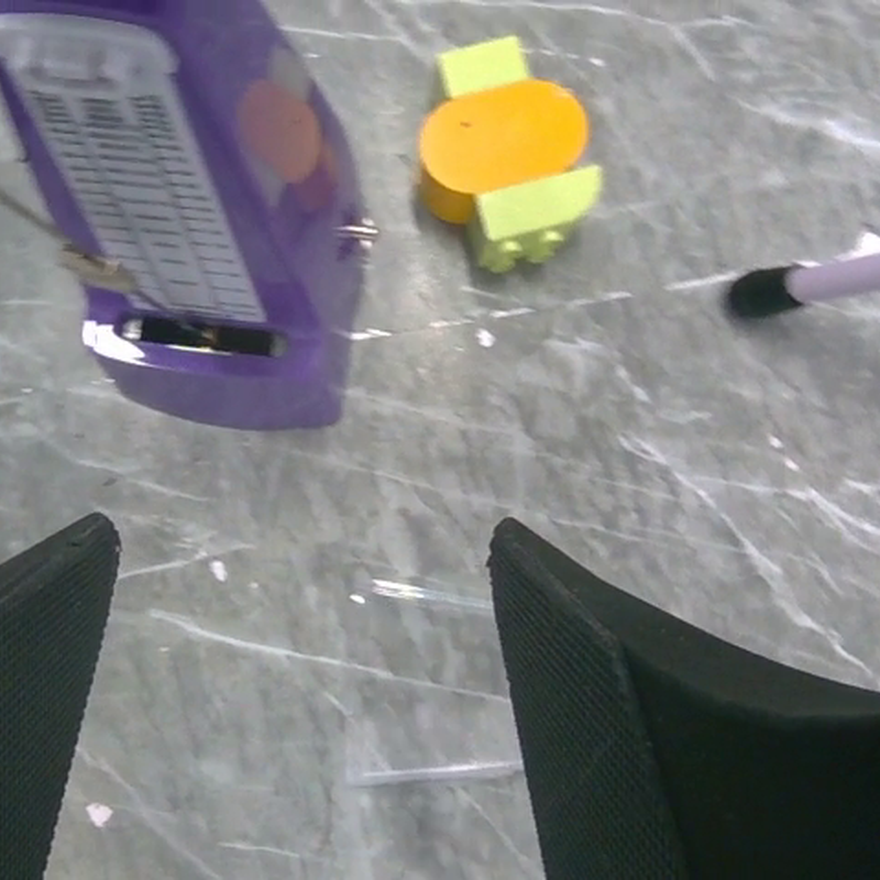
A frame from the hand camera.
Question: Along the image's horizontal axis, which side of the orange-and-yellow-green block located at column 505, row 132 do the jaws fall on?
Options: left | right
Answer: left

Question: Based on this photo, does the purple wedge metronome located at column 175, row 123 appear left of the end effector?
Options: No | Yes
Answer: Yes

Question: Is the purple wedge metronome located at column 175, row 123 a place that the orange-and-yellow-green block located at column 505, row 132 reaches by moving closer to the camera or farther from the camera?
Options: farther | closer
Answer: closer

